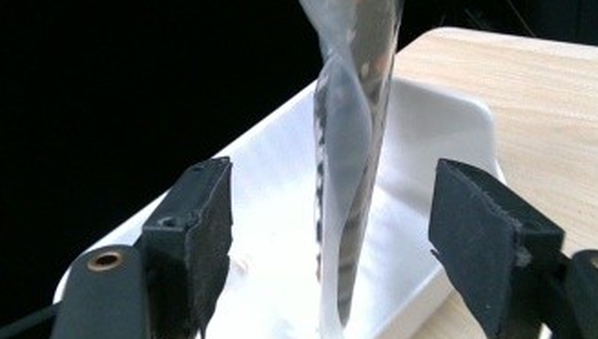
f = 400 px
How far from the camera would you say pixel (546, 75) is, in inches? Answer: 13.9 in
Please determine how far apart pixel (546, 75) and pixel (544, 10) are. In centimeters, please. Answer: 97.7 cm
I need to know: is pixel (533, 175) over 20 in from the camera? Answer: no
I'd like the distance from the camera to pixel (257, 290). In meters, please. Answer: 0.291 m
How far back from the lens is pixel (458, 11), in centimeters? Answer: 124.2 cm
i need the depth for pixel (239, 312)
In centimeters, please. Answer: 28.3 cm
